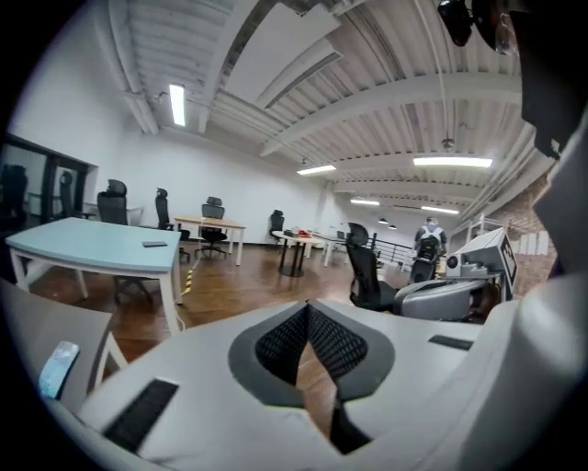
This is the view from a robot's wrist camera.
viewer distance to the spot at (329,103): 66.4 in
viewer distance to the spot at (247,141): 127.9 in
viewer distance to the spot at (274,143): 117.6 in
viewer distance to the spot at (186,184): 100.1 in
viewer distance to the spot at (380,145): 95.1 in
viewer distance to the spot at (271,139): 122.1 in
